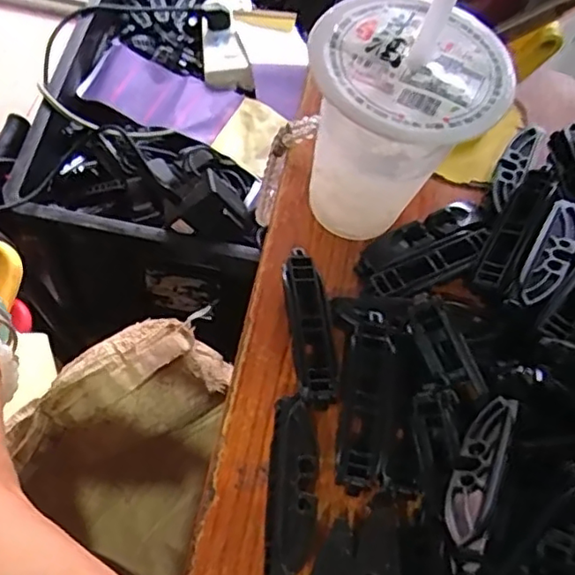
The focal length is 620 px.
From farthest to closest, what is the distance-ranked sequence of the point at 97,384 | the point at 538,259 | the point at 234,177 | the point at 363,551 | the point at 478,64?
1. the point at 234,177
2. the point at 97,384
3. the point at 538,259
4. the point at 478,64
5. the point at 363,551

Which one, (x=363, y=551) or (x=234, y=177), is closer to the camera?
(x=363, y=551)

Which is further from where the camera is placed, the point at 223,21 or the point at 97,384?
the point at 223,21

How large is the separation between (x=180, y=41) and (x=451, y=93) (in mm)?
718

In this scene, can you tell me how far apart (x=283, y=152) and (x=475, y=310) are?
14.5 cm

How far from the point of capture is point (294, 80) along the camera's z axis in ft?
2.705

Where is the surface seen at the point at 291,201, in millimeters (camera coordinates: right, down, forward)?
(2, -48, 351)

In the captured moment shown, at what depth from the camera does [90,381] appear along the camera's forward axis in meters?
0.459

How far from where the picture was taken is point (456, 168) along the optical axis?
385mm

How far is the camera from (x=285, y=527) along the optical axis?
250 millimetres

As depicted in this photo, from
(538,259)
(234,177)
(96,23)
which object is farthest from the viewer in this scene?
(96,23)

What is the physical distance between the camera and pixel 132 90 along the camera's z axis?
0.829m

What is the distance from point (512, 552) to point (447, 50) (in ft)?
0.677

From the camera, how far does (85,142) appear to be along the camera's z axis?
2.562ft

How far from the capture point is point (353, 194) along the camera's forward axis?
1.022 ft

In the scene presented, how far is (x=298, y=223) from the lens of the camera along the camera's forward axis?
347 mm

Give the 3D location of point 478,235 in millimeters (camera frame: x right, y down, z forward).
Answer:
(100, -27, 339)

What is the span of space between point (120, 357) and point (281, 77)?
50.8 centimetres

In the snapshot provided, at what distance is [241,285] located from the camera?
725mm

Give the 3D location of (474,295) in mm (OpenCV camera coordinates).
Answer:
(92, 4, 318)

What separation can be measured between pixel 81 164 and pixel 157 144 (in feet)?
0.329

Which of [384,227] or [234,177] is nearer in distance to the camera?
[384,227]

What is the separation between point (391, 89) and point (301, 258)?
0.090 meters
